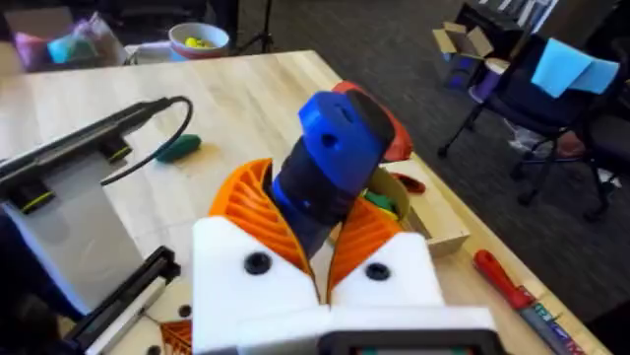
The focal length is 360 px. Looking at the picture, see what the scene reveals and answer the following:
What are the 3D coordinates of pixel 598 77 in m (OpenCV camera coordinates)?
(1.273, -0.433, 1.642)

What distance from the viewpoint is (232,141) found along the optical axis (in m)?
0.728

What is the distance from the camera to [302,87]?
0.923m

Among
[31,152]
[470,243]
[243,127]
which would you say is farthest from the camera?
[243,127]

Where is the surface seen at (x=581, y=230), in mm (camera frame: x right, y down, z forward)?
(1596, 354, 2190)

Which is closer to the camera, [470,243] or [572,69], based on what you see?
[470,243]

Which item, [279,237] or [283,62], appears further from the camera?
[283,62]

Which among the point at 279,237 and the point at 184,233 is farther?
the point at 184,233

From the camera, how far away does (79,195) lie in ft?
0.809

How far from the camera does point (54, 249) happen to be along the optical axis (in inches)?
9.28

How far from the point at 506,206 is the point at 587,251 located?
19.19 inches

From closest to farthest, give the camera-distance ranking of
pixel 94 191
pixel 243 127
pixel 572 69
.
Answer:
1. pixel 94 191
2. pixel 243 127
3. pixel 572 69

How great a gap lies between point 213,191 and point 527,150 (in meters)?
2.659

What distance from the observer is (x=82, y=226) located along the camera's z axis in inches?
9.89

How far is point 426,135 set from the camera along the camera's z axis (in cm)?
254.9

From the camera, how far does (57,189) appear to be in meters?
0.232

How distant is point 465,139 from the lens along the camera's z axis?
8.541 ft

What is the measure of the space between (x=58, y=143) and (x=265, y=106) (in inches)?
24.35

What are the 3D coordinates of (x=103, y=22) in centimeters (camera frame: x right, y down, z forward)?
(-57.8, -40.3, 96.5)

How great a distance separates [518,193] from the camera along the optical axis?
2.304 m

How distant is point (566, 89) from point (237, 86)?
1762 millimetres

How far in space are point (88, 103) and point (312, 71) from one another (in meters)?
0.537

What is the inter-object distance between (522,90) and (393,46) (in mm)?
1704
